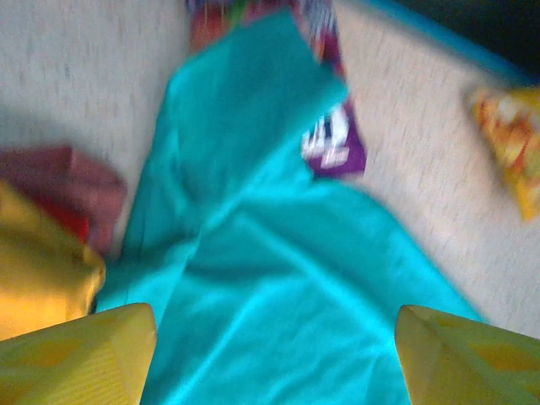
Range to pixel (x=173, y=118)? 0.224 metres
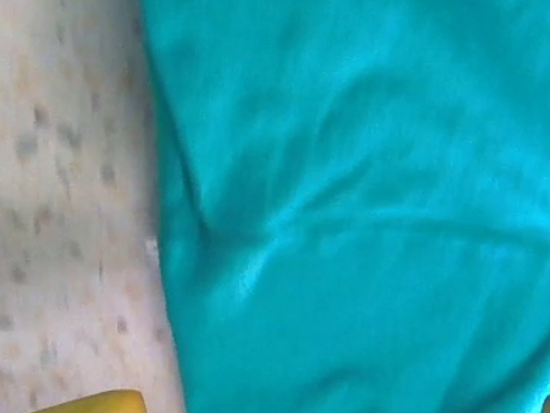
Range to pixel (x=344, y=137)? 0.115 metres
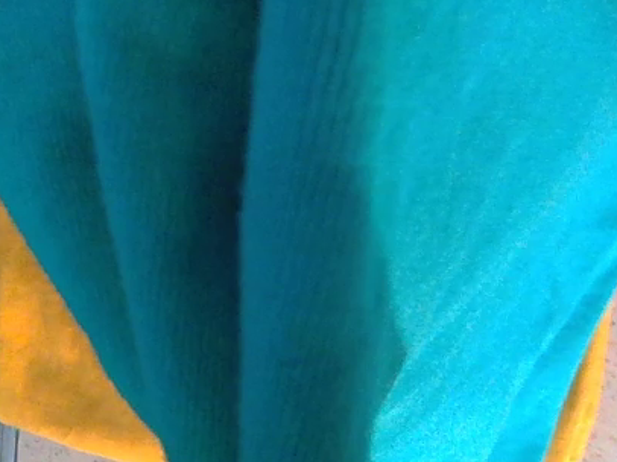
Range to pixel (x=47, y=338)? 0.252 metres
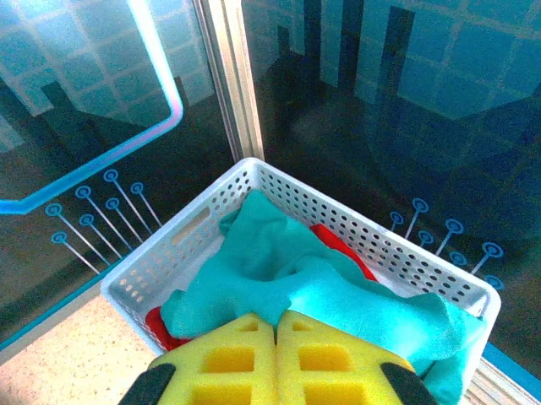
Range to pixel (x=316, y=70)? 0.329 metres
